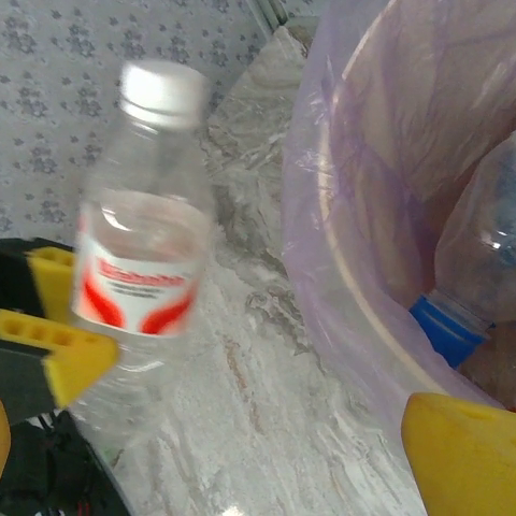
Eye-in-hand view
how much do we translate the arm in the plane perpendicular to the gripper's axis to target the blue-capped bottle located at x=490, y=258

4.5 inches to the right, 0.1 inches up

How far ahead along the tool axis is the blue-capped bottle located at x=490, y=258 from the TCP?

roughly 3.1 inches

